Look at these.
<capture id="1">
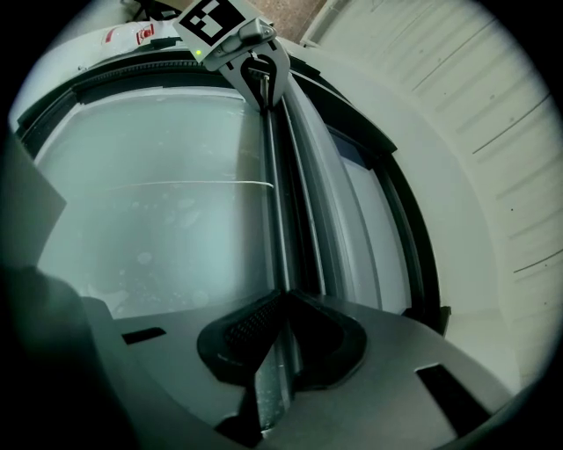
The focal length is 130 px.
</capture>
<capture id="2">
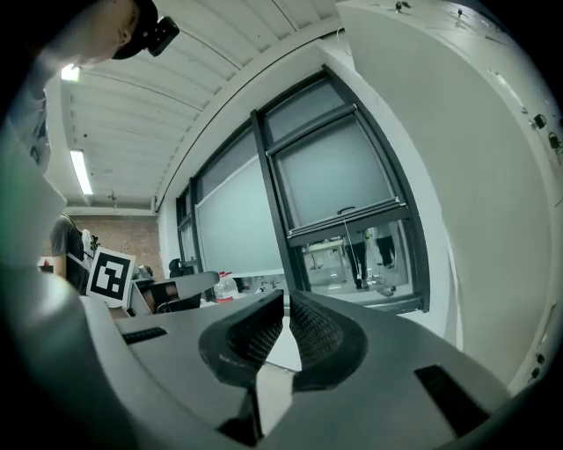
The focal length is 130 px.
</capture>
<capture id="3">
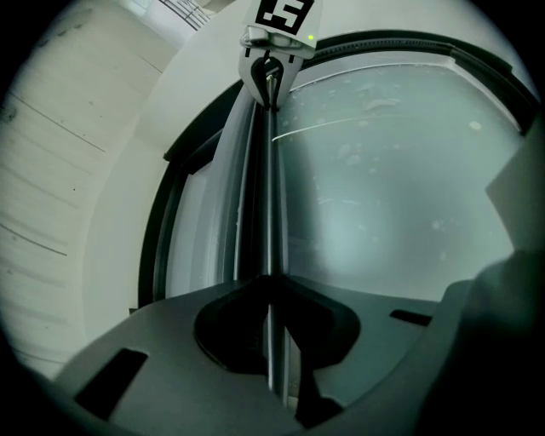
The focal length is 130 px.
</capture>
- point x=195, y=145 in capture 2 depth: 1.547 m
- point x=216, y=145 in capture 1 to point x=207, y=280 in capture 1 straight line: 0.227 m
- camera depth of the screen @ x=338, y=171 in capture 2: 0.891 m
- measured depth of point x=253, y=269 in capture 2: 1.301 m
